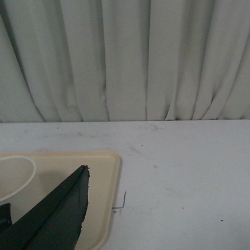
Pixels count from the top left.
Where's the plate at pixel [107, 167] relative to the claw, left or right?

left

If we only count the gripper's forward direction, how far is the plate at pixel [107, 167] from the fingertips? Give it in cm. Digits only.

28.5

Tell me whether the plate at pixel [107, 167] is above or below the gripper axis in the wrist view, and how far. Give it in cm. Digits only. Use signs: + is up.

-26.6

